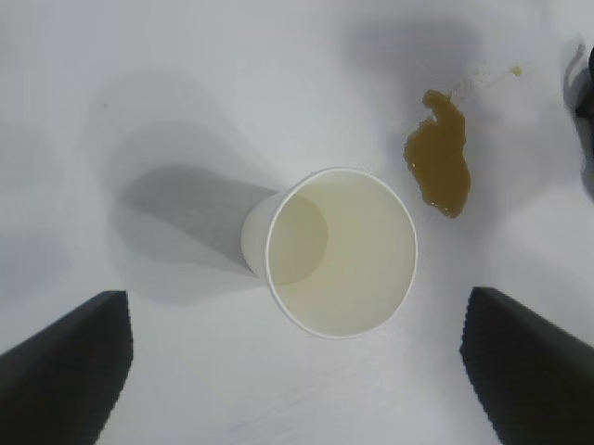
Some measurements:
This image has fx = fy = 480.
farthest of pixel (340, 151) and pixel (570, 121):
pixel (570, 121)
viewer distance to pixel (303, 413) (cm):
28
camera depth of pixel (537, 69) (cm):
35
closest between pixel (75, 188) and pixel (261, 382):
pixel (75, 188)
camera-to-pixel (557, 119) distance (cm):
35
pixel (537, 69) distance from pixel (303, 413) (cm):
28
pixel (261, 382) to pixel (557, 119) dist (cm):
28
